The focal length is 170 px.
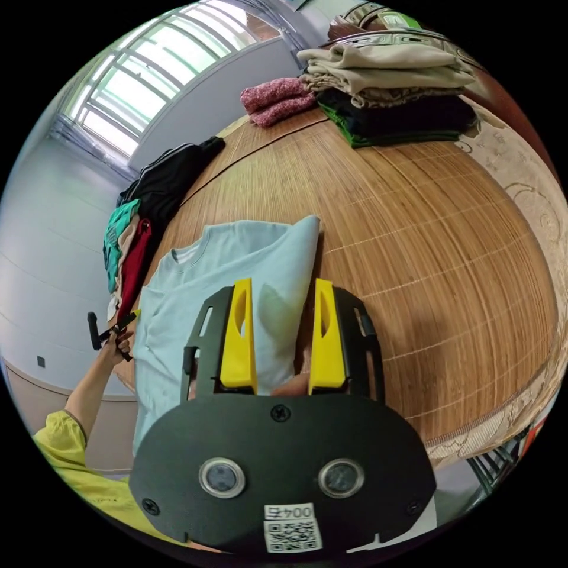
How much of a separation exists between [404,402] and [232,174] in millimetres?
834

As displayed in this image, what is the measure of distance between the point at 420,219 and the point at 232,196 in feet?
1.772

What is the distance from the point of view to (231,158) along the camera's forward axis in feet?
2.151

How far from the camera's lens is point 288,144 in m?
0.467

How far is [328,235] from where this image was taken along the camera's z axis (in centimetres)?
28.6

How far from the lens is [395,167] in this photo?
0.852 feet

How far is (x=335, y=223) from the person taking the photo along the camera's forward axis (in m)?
0.286

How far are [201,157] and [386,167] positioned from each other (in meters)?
1.087

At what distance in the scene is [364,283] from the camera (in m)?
0.233

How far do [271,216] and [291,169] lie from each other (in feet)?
0.590

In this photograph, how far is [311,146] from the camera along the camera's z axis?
0.404 m

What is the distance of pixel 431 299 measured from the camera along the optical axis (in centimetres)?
17.9

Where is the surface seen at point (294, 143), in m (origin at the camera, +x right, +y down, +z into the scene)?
(0.032, -0.515, 0.451)

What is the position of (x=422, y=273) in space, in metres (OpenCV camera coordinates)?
(0.201, -0.023, 0.194)

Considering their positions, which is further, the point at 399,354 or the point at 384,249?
the point at 384,249

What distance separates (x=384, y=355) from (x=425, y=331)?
0.067m

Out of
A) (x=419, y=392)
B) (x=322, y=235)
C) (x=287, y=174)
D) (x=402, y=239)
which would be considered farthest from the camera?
(x=287, y=174)

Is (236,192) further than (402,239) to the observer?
Yes

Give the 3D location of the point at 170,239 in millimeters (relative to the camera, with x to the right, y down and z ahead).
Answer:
(-576, -245, 683)

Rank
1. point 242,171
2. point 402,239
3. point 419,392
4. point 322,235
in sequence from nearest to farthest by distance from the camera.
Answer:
point 419,392 < point 402,239 < point 322,235 < point 242,171

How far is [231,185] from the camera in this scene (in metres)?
0.531

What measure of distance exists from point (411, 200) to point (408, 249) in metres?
0.112

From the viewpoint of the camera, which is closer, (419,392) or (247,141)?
(419,392)
